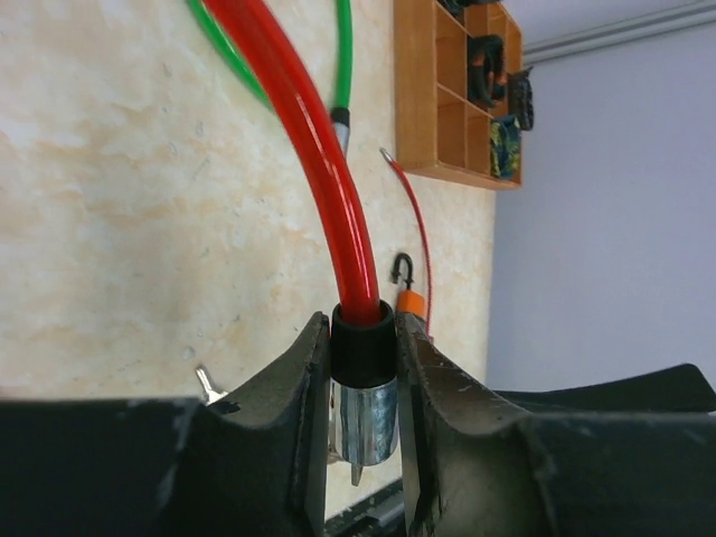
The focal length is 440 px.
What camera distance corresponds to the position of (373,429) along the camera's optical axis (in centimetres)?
14.7

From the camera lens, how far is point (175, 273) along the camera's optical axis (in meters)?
0.273

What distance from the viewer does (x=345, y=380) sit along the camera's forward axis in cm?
13.9

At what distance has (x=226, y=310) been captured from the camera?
1.005 feet

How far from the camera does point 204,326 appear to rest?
0.292m

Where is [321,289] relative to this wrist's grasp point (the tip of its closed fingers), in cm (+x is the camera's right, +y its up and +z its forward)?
(-3.8, 0.1, 24.1)

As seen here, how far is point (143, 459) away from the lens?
0.032 metres

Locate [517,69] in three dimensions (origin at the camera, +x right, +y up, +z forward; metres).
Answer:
(0.254, 0.330, 0.718)

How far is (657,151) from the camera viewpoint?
691 mm

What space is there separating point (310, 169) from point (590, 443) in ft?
0.328

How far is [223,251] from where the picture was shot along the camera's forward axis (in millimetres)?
302

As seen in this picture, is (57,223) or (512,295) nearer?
(57,223)

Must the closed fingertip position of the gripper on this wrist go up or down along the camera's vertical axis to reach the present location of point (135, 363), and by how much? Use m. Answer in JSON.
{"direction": "down", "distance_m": 0.036}

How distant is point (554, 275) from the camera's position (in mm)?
761

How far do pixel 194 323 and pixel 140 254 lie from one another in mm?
58

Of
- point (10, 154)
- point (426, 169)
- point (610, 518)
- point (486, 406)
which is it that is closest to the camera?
point (610, 518)

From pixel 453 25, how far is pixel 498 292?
47.2cm

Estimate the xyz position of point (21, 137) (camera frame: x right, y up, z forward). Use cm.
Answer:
(-16.2, 6.3, 20.5)

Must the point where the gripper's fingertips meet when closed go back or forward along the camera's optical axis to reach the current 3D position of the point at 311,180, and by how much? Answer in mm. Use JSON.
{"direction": "back", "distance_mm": 30}

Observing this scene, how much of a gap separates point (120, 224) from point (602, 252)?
2.349ft

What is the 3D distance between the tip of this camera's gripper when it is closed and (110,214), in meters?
0.175

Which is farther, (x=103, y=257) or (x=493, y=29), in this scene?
(x=493, y=29)

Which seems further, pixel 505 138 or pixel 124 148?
pixel 505 138

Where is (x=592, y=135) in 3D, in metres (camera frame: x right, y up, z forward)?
(0.394, 0.230, 0.748)

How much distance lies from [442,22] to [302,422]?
528mm

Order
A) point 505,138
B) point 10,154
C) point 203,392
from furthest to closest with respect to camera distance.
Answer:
point 505,138, point 203,392, point 10,154

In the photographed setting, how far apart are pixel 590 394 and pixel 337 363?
6.16 inches
